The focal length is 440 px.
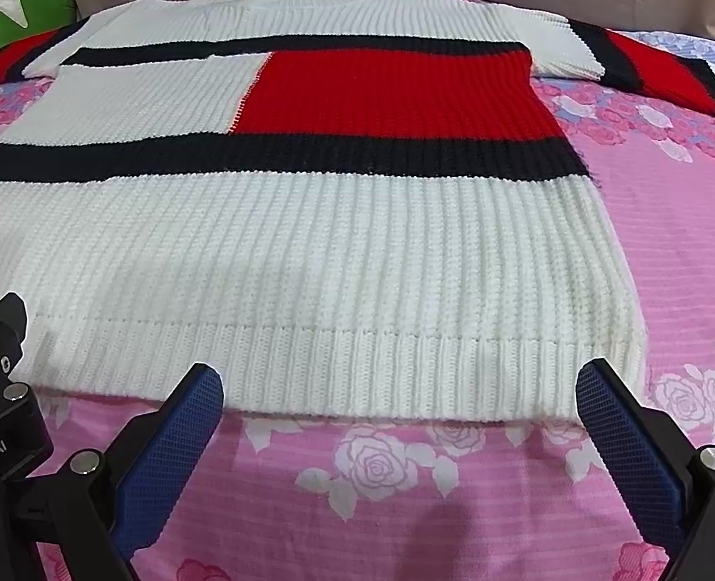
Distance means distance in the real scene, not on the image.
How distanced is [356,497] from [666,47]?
1.842 ft

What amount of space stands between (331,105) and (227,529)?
0.220 m

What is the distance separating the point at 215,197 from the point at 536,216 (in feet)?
0.451

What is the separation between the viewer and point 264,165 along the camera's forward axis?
200mm

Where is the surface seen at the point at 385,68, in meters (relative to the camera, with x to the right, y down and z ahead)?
(0.017, -0.152, 0.277)

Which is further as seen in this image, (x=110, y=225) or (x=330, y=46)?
(x=330, y=46)

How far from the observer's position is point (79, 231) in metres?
0.168

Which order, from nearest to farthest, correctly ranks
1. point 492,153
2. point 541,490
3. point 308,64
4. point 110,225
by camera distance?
point 541,490 < point 110,225 < point 492,153 < point 308,64

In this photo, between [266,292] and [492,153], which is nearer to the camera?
[266,292]

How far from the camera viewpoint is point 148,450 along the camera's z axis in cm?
7.6

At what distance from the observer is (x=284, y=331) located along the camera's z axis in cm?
14.0

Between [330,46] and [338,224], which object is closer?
[338,224]

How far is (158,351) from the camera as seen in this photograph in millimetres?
133

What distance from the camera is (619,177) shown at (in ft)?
0.693

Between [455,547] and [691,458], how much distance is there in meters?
0.065

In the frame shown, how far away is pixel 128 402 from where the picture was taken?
4.99 inches

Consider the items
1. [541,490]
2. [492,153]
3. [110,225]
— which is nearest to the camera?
[541,490]

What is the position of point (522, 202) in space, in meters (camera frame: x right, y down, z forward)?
(0.071, -0.037, 0.179)

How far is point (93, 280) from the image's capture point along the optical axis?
0.151 m

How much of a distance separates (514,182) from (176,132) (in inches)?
7.19

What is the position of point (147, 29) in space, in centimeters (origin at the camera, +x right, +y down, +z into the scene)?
(-21.4, -24.7, 34.3)

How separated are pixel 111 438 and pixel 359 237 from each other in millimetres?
116

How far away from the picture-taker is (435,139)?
21.5cm
